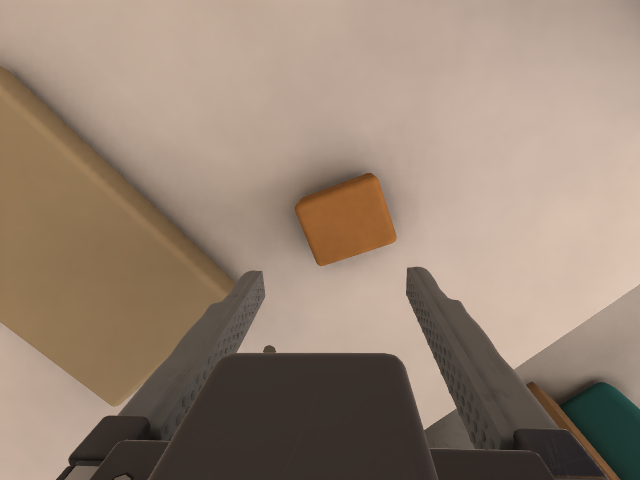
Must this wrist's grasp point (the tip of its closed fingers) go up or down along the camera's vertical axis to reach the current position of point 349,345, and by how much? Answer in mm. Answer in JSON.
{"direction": "down", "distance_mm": 64}

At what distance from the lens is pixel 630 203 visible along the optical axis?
193 millimetres

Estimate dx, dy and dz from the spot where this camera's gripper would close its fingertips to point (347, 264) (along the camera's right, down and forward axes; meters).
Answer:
(0.013, -0.006, 0.054)

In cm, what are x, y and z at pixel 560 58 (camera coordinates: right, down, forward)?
(14.2, -10.7, 17.2)

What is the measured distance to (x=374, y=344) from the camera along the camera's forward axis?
24.1 centimetres

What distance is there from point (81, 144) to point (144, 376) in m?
0.18

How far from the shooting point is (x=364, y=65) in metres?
0.18

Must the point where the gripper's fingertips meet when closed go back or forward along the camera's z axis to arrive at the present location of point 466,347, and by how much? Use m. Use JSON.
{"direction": "back", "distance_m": 0.073}

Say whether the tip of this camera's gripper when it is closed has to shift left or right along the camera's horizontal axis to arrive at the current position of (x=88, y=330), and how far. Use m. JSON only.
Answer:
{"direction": "left", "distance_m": 0.188}

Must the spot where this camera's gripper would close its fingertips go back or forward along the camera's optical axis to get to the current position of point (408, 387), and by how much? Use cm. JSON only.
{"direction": "back", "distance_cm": 12.6}

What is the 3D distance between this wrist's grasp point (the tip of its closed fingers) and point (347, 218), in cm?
4.1

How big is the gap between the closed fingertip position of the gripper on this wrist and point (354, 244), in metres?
0.03

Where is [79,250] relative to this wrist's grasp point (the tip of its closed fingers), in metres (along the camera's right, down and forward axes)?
(-0.178, -0.017, 0.039)

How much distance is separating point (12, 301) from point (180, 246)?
5.68 inches

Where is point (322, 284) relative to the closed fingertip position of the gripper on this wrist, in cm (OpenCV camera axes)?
(-0.6, 1.1, 6.1)

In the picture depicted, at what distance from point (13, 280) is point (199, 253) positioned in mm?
140

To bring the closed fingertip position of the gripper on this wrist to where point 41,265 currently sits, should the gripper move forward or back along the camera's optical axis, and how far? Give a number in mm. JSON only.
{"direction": "forward", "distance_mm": 45}

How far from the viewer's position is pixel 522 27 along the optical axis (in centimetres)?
16.9

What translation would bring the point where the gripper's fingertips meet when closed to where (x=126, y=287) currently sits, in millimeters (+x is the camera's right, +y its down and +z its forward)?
(-149, 10, 45)

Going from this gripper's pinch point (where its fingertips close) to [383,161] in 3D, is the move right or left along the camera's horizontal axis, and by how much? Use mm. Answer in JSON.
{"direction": "right", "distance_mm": 35}
